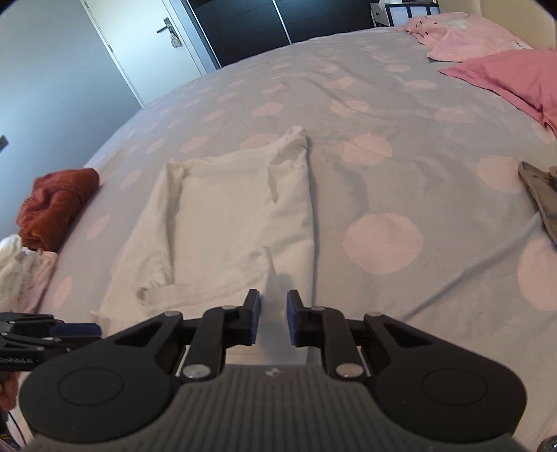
The actual distance between the rust-red garment at (56,202) and pixel (300,190) is close to 24 inches.
The actual distance between pixel (487,335) and pixel (334,134) is close to 13 inches.
The actual distance between pixel (372,223) and pixel (369,166) is close to 4 inches.
The actual distance between pixel (476,315) and pixel (334,41) is close to 47 inches.
The z-distance from the camera to the rust-red garment at (56,202) is 19 inches.
